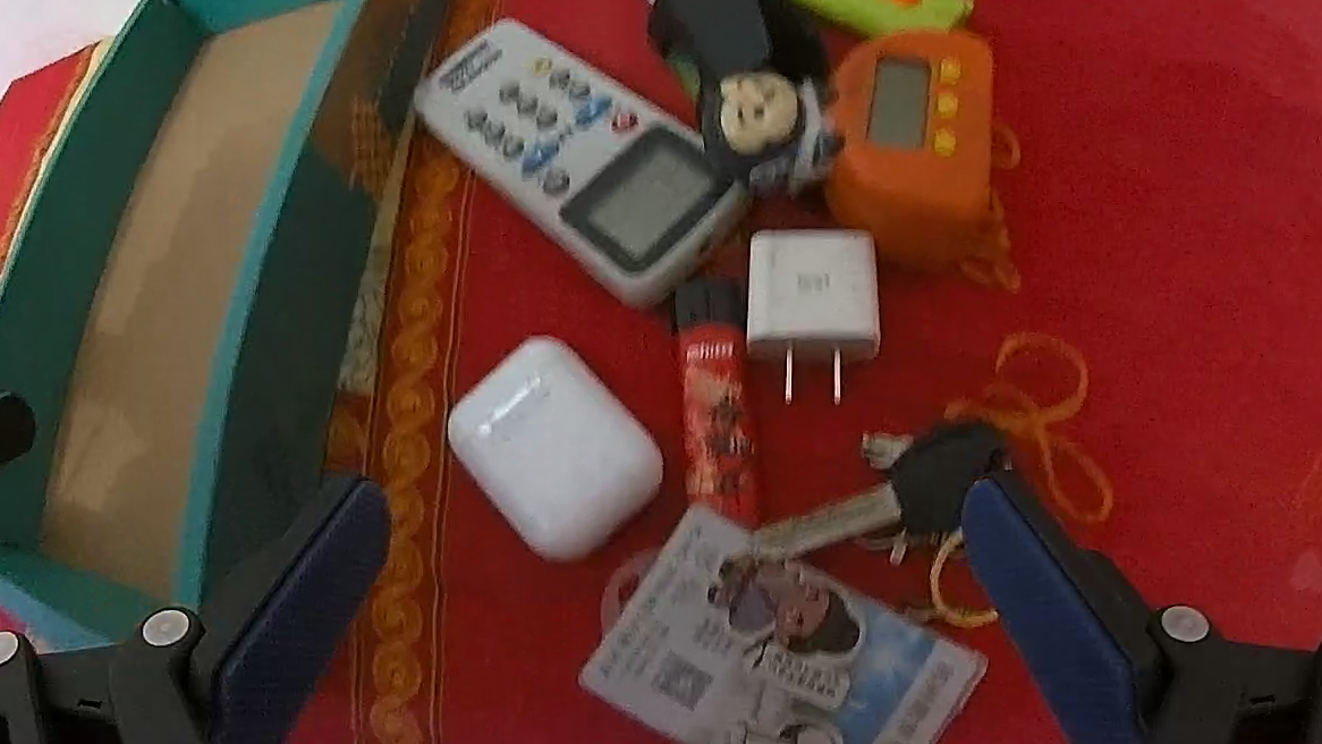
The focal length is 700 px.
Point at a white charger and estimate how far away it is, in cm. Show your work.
Pixel: (813, 285)
Endpoints: (747, 316), (879, 316)
Span in pixels = 879 - 747 = 132 px
Physical span ~ 3.5 cm
Distance = focal length * physical span / span in pixels = 700 * 3.5 / 132 = 18.6 cm
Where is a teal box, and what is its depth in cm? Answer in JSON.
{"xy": [177, 289], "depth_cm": 24.5}
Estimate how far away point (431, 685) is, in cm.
16.2
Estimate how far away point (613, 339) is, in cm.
20.6
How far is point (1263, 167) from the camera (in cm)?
19.7
